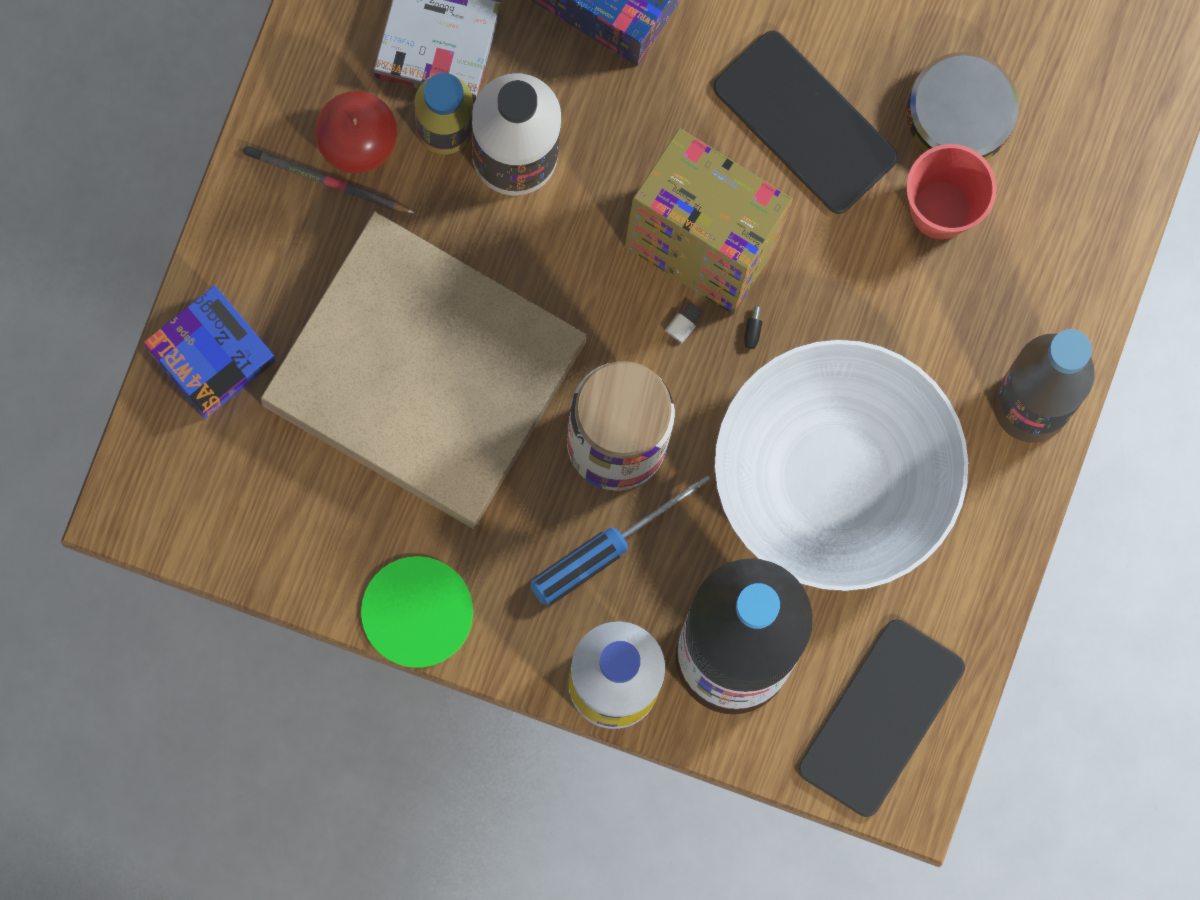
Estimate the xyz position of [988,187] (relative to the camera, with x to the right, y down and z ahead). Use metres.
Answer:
(0.299, -0.202, 3.478)

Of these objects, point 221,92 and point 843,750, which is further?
point 221,92

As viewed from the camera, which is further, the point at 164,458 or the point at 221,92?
the point at 221,92

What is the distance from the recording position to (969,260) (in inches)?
139.13

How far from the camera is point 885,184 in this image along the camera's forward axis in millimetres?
3542

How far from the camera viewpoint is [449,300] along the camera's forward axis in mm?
3479

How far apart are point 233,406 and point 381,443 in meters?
0.13

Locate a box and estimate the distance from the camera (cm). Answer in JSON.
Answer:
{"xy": [209, 352], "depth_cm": 347.3}

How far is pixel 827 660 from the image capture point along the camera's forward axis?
3.48 m

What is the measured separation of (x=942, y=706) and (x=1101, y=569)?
990 millimetres

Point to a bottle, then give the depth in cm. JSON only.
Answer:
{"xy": [616, 675], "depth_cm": 332.5}

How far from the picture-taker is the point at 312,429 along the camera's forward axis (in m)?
3.47

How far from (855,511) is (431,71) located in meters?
0.47

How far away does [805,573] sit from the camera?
3.45 meters

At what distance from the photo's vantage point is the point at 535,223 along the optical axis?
3.53m

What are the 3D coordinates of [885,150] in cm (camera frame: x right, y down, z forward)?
(22.4, -23.5, 353.8)

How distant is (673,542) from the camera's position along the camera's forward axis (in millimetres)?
3490

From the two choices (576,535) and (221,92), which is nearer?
(576,535)

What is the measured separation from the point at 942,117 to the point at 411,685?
3.597 feet
